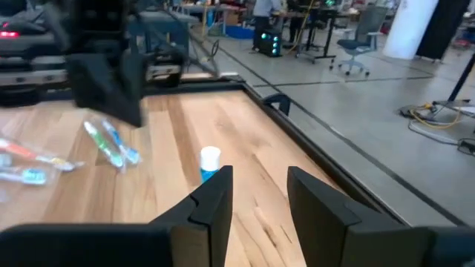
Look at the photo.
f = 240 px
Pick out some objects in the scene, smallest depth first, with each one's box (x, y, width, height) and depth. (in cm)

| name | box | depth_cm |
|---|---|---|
| blue bottle with white cap | [200, 146, 20, 36] | 27.3 |
| packaged toothbrush | [0, 165, 55, 21] | 33.7 |
| packaged toothbrush | [0, 137, 84, 34] | 37.9 |
| packaged toothbrush | [84, 121, 42, 51] | 40.1 |
| packaged toothbrush | [102, 119, 39, 46] | 40.7 |
| gray office chair | [337, 7, 51, 69] | 365.1 |
| black computer tower | [257, 29, 24, 28] | 472.5 |
| blue box | [226, 25, 28, 14] | 585.6 |

